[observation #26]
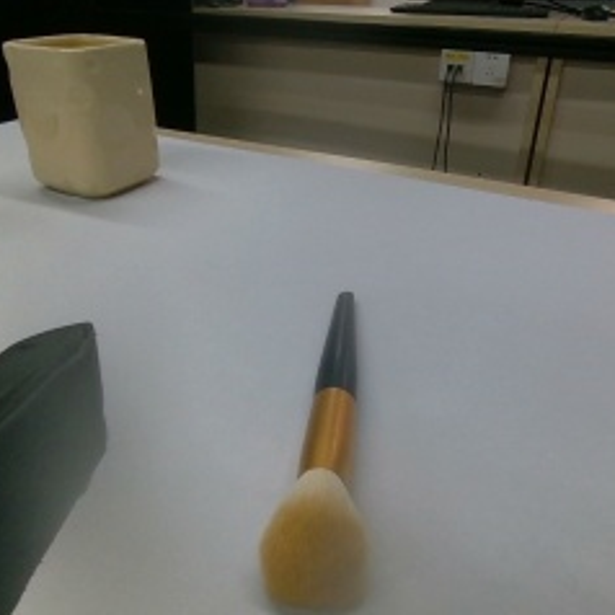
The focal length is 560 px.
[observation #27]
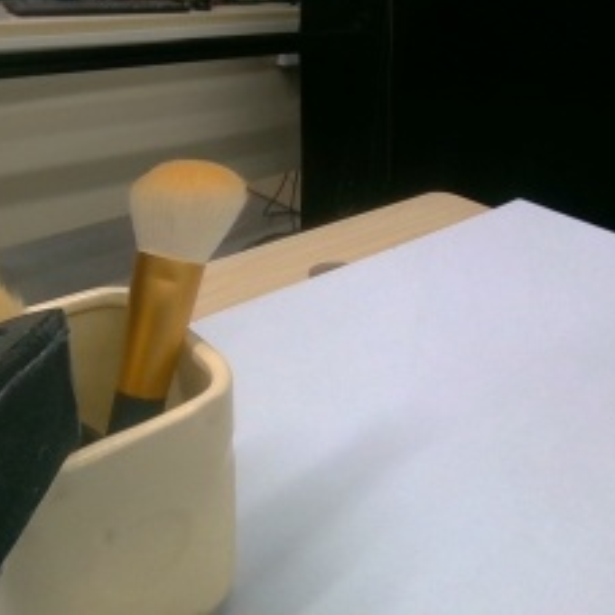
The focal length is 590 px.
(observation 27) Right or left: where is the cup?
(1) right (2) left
(2)
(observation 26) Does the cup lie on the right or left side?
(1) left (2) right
(1)
